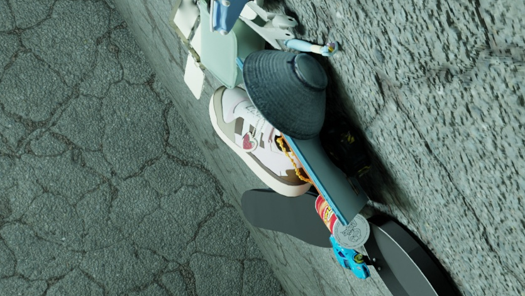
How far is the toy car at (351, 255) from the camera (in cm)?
99.4
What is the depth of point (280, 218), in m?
1.120
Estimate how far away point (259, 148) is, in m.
1.023
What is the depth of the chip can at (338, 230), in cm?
91.0
